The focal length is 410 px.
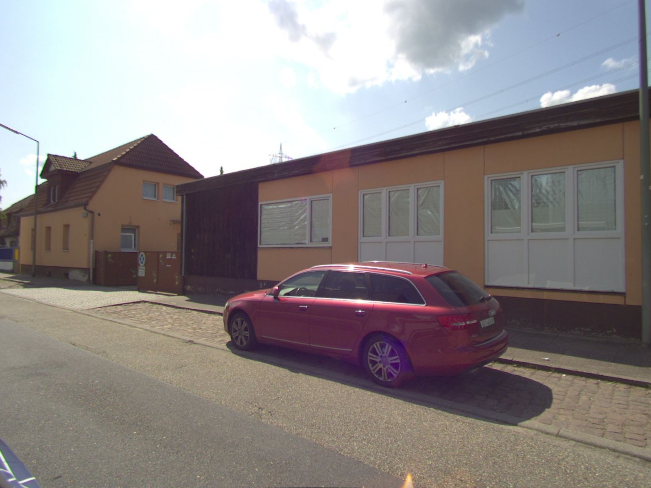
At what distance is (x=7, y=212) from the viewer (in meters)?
48.7

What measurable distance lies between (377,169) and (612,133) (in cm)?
460

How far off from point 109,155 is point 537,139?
22130 millimetres

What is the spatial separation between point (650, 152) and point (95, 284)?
65.9 feet

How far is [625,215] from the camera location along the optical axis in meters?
6.81

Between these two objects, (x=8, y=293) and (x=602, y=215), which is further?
(x=8, y=293)

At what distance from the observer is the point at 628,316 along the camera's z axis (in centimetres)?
670

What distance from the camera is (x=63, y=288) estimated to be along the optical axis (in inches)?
656

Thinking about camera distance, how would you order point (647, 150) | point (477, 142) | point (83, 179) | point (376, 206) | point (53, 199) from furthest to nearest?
point (53, 199) > point (83, 179) > point (376, 206) > point (477, 142) > point (647, 150)

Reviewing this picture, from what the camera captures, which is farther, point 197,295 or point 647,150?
point 197,295

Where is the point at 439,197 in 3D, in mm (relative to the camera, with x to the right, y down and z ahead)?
(2489, -1001, 8942)

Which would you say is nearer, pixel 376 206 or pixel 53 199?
pixel 376 206

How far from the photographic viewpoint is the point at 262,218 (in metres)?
12.4

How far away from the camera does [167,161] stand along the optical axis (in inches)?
938

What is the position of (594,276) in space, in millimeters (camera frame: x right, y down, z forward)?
(4599, 540, 7070)

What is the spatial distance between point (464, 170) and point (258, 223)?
6.44 metres

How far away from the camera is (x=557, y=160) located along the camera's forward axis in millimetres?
7440

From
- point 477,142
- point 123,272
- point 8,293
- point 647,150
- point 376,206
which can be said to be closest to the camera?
point 647,150

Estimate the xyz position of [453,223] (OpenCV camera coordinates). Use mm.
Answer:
(2696, -431, 8608)

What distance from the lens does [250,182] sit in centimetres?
1283

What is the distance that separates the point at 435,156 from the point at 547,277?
325cm

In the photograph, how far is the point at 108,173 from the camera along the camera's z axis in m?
21.2

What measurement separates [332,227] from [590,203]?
5.65 metres
